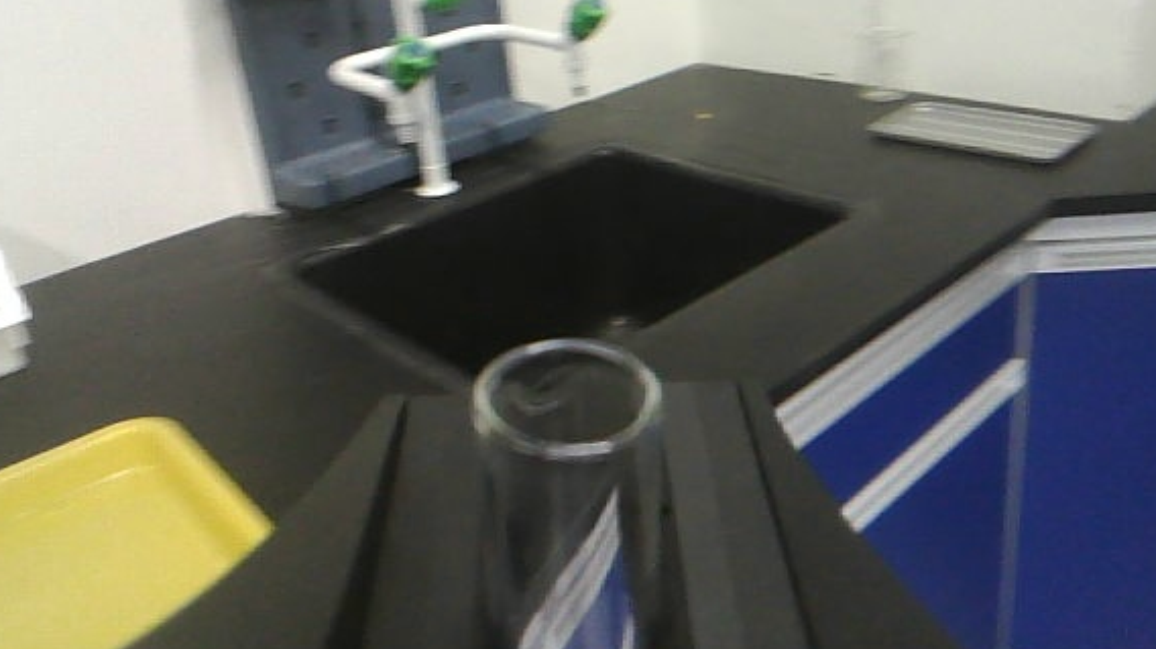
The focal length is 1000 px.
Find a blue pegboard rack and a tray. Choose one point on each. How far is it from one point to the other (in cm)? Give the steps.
Blue pegboard rack: pixel (330, 143), depth ≈ 130.8 cm
Tray: pixel (937, 123), depth ≈ 133.7 cm
Offset across the image ≈ 79.8 cm
Depth offset = 133.7 − 130.8 = 2.9 cm
Straight-line distance = √(offset across the image² + depth offset²) = √(79.8² + 2.9²) = 79.9 cm
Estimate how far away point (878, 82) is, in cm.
148.3
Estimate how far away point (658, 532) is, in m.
0.10
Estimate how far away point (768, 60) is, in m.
1.68
